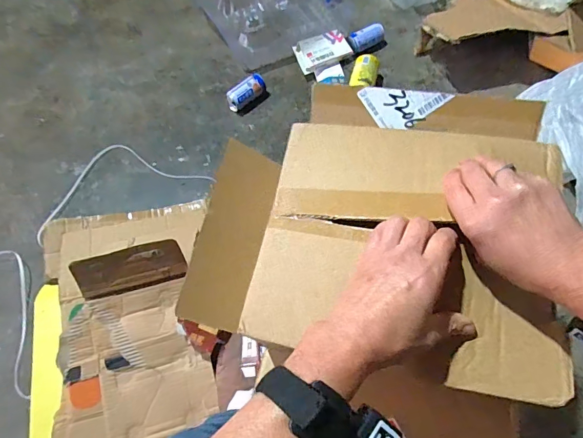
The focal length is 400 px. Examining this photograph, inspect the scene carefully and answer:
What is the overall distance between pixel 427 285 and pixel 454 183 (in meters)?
0.112

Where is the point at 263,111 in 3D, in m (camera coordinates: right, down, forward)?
(-0.075, -0.284, 1.071)

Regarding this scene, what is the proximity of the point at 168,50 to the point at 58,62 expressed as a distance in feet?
0.986

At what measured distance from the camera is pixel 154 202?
0.928 meters

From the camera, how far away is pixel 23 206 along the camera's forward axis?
93.9 centimetres

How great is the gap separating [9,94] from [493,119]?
118.1 centimetres

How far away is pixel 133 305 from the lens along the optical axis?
720 mm

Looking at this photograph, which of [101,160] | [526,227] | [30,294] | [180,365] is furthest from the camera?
[101,160]

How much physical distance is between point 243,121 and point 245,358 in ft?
2.012

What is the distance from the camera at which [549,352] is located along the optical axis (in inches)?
12.99

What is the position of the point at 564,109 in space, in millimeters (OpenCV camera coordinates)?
(607, -244, 901)

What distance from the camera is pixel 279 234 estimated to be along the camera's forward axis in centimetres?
40.2

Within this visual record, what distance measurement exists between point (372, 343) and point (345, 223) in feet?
0.450

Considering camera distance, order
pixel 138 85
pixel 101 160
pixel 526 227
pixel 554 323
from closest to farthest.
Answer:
pixel 526 227
pixel 554 323
pixel 101 160
pixel 138 85

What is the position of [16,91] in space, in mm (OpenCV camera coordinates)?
(-740, -343, 1089)

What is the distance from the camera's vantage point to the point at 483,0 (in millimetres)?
1126

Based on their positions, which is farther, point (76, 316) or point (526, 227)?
point (76, 316)

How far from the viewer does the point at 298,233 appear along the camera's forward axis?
1.300ft

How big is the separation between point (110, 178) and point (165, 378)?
0.510 m

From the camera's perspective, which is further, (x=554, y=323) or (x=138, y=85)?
(x=138, y=85)

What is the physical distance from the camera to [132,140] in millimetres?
1032

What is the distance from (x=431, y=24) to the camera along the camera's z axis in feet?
3.599
